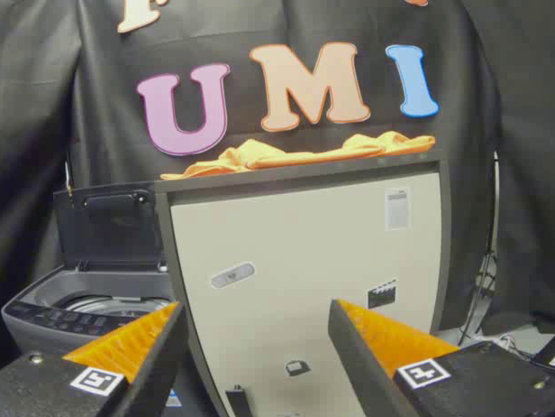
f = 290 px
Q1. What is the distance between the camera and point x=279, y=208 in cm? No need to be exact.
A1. 38

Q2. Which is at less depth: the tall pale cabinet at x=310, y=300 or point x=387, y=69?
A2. tall pale cabinet at x=310, y=300

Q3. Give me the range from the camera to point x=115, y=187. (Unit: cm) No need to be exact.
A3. 66

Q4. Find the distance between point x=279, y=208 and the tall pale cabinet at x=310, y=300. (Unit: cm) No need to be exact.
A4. 16

